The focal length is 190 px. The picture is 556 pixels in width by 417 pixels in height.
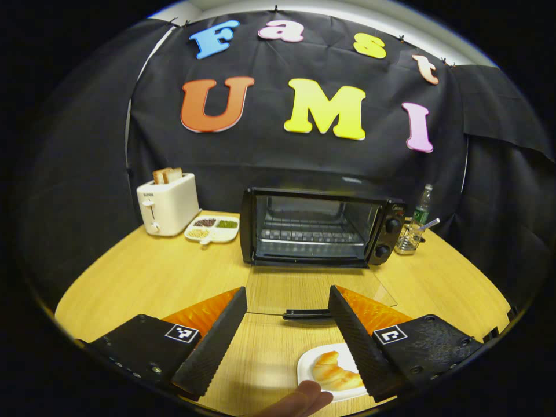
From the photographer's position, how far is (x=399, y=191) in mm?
680

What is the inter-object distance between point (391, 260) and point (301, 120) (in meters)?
0.614

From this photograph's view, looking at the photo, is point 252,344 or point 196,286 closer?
point 252,344

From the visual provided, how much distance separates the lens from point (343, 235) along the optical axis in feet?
1.320

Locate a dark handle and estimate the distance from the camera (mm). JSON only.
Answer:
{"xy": [306, 314], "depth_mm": 231}

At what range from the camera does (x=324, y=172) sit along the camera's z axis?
2.247ft

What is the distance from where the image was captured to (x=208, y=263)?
0.368m

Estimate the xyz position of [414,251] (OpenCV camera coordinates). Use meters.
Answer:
(0.379, 0.135, 0.400)

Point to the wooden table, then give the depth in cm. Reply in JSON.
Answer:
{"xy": [155, 278], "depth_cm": 28.3}

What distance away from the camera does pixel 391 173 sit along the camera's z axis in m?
0.662

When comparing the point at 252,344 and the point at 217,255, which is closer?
the point at 252,344

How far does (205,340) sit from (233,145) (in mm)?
680

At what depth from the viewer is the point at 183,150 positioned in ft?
2.036

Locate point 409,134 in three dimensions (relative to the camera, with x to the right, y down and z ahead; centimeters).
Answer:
(56.7, -37.6, 59.7)

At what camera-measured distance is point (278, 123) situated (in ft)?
2.052

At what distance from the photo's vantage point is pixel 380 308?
9.1 centimetres

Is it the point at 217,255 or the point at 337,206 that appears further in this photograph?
the point at 337,206

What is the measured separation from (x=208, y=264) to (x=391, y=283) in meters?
0.398

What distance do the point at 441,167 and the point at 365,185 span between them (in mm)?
618
